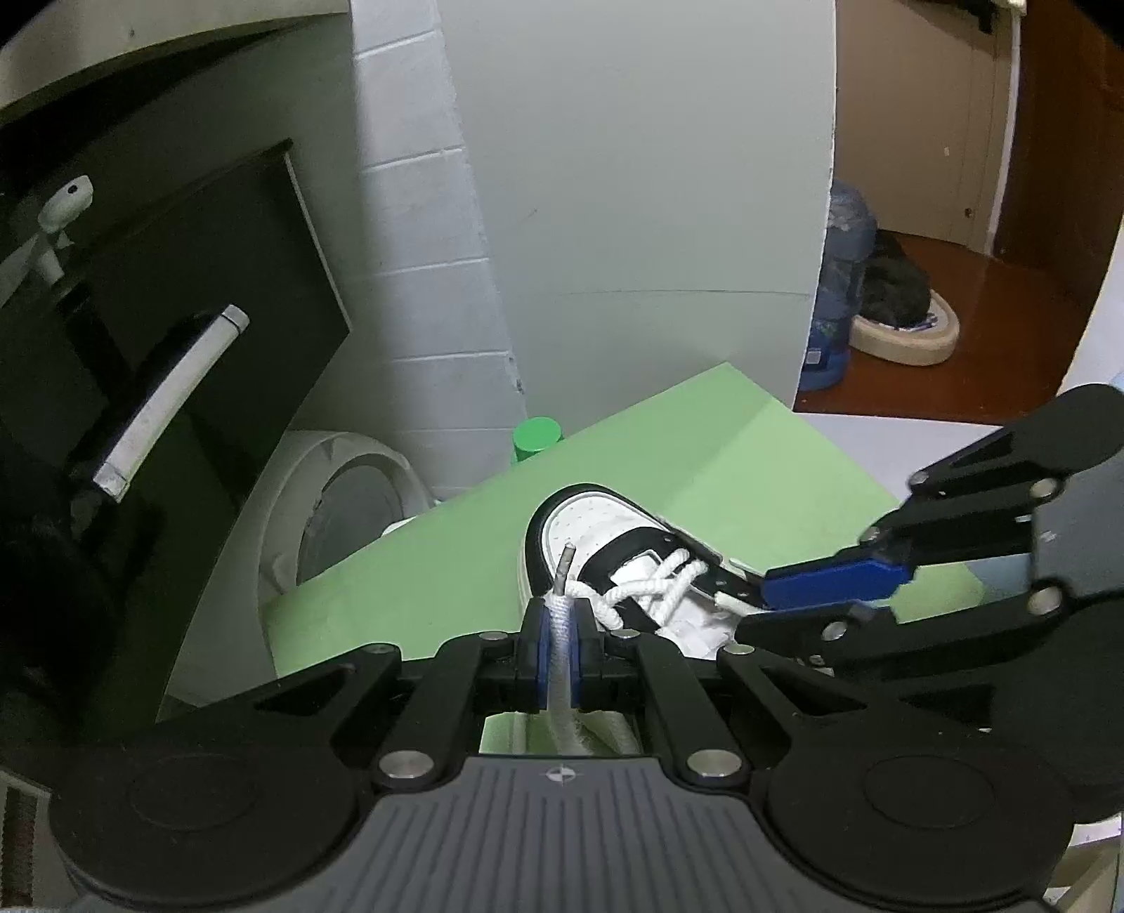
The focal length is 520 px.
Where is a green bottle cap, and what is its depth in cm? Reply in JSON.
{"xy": [536, 432], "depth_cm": 49.5}
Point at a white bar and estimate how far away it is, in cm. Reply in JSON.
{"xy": [138, 439], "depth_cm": 19.5}
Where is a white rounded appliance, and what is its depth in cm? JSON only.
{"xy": [329, 492], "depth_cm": 44.6}
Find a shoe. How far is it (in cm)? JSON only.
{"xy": [650, 578], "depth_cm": 22.8}
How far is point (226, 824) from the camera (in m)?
0.042
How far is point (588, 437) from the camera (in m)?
0.418
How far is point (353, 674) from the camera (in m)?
0.084
